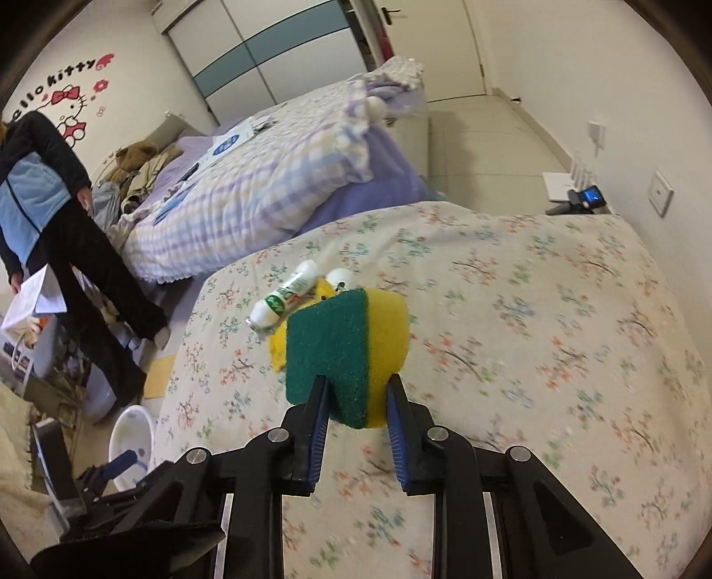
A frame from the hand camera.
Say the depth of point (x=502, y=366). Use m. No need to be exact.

0.23 m.

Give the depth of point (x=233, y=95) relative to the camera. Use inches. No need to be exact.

The camera is 68 in from point (x=233, y=95).

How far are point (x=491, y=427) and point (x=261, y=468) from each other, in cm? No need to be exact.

Straight line: 21 cm.

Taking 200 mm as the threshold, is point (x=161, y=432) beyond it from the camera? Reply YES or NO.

YES

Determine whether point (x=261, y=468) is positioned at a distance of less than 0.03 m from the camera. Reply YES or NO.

NO

